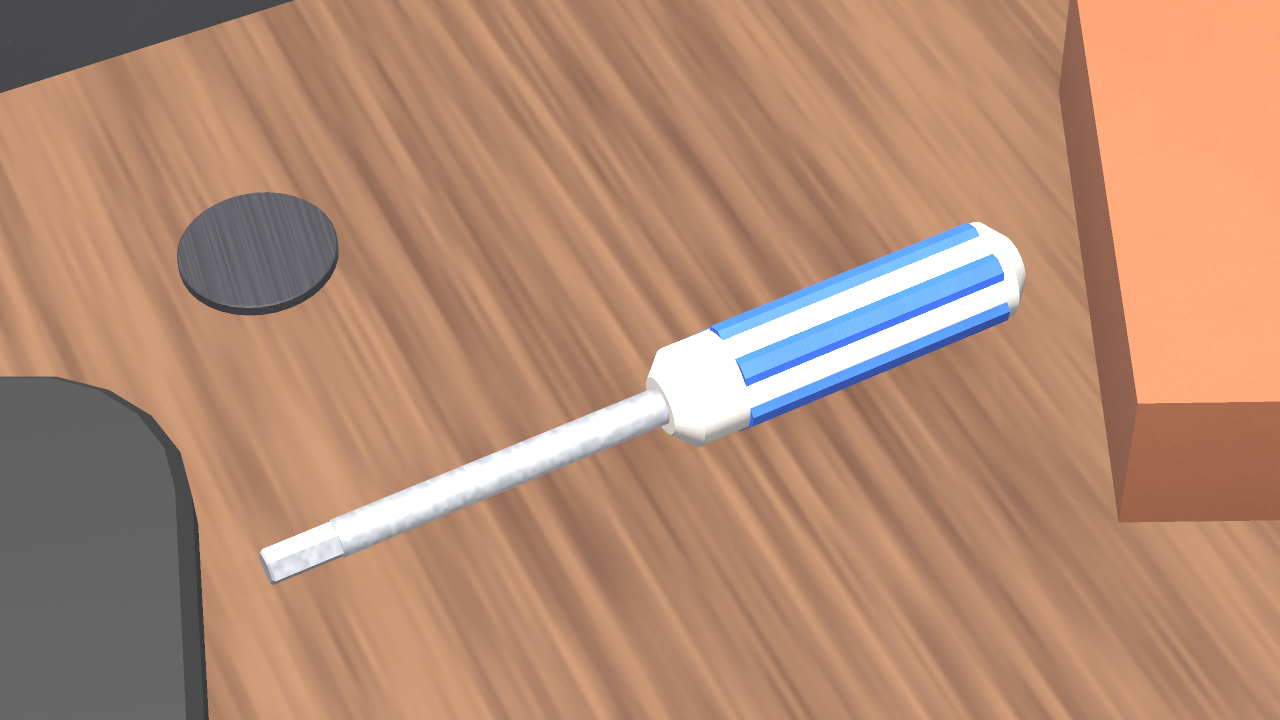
<question>Camera distance of the coin at (257, 253)?
1: 181 mm
2: 277 mm
3: 118 mm
4: 425 mm</question>
<answer>4</answer>
<question>Camera distance of the screwdriver at (727, 378)?
1: 198 mm
2: 392 mm</question>
<answer>2</answer>
<question>Camera distance of the point at (932, 233)?
1: 428 mm
2: 213 mm
3: 1724 mm
4: 859 mm</question>
<answer>1</answer>
<question>Camera distance of the point at (729, 341)?
1: 394 mm
2: 246 mm</question>
<answer>1</answer>
<question>Camera distance of the point at (1207, 53)?
1: 417 mm
2: 251 mm
3: 692 mm</question>
<answer>1</answer>
<question>Camera distance of the point at (1120, 127)?
1: 223 mm
2: 743 mm
3: 407 mm
4: 122 mm</question>
<answer>3</answer>
